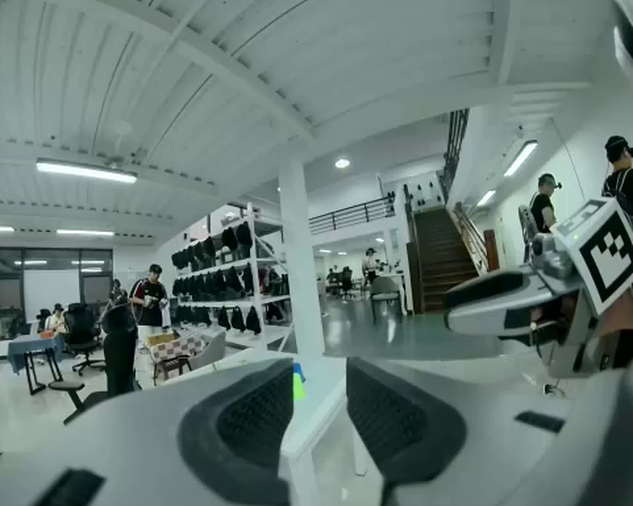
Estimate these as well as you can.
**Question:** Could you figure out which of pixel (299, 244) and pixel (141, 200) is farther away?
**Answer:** pixel (141, 200)

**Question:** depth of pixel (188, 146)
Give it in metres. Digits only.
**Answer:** 2.03

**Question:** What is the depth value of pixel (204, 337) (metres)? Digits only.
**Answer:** 2.17

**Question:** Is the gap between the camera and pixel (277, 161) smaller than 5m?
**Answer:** Yes

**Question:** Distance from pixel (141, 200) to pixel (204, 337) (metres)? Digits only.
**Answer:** 2.83

